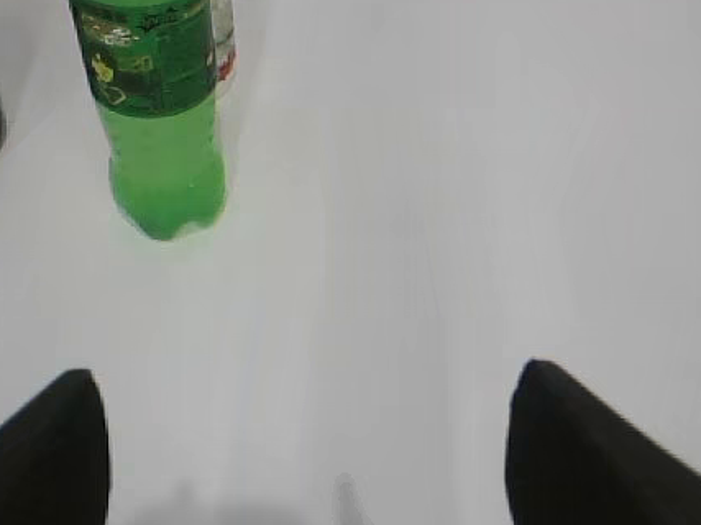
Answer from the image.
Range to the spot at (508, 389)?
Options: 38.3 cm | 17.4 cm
38.3 cm
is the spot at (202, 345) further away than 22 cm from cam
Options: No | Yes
Yes
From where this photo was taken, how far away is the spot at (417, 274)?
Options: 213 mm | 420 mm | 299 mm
420 mm
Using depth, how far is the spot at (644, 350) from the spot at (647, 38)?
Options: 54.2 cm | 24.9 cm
24.9 cm
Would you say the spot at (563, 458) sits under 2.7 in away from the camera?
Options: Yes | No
No
